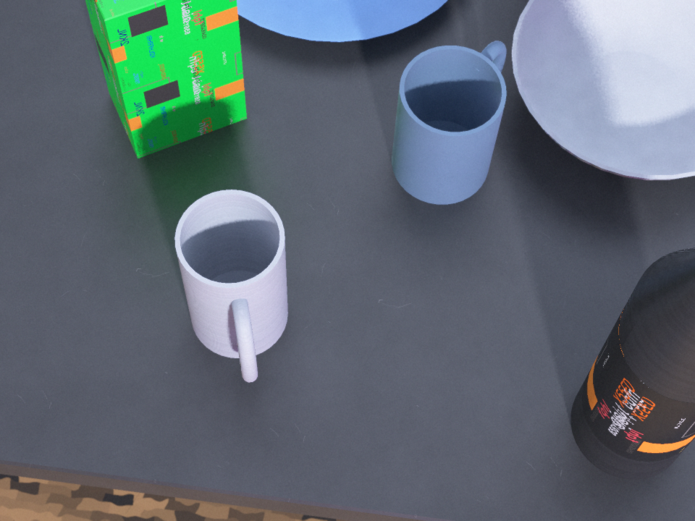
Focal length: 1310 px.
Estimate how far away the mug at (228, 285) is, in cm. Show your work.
Physical size ~ 6.3 cm
Edge pixels: (185, 288), (286, 283)
Size in the image = sqrt((286 - 185)**2 + (288 - 283)**2) = 101 px
Depth = focal length * physical size / size in the image = 1310 * 6.3 / 101 = 81.7 cm
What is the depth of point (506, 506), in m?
0.84
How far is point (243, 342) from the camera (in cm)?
78.1
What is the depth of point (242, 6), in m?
0.98
